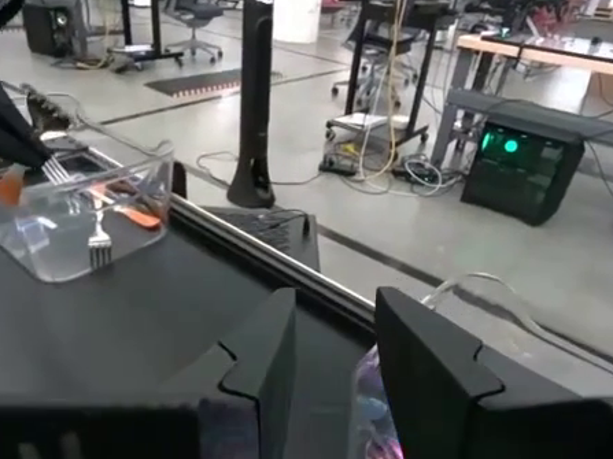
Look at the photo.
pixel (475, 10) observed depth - 9.4 feet
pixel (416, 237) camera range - 7.3 feet
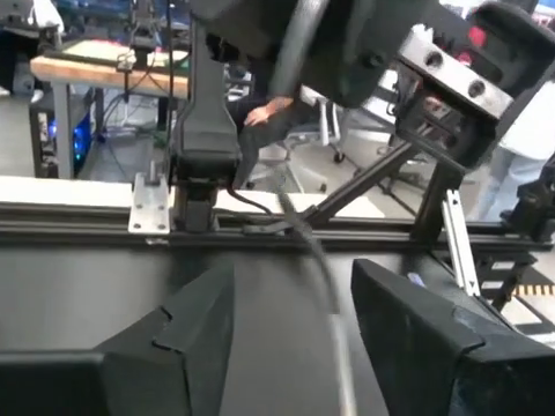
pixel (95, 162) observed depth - 7.3 feet
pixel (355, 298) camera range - 0.3 feet
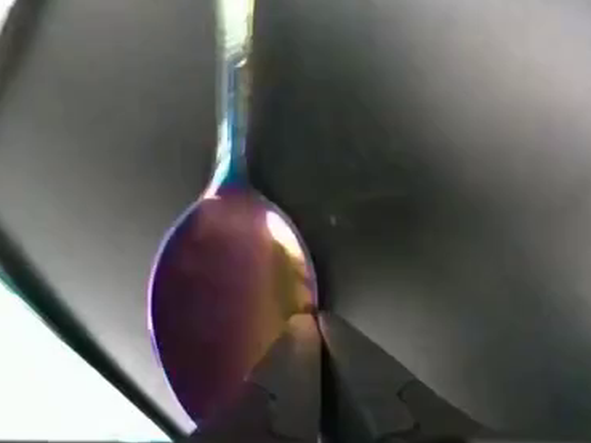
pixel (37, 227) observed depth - 0.4 feet
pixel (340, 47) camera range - 0.3 feet
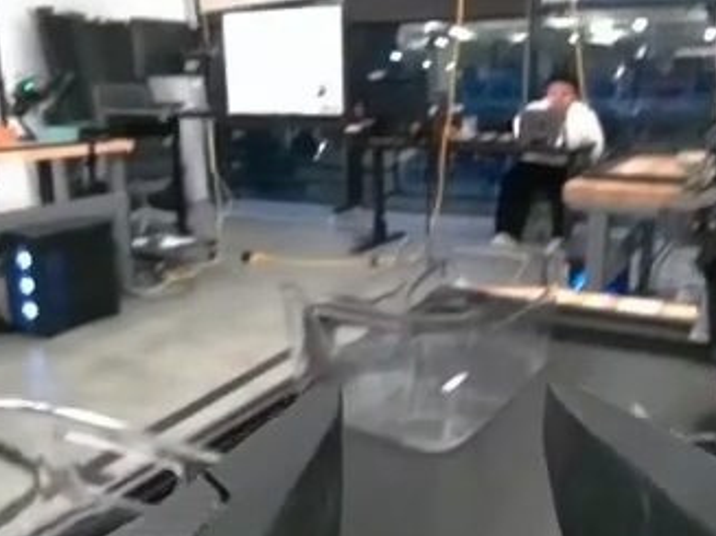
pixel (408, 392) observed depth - 1.7 feet
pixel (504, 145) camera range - 13.1 feet
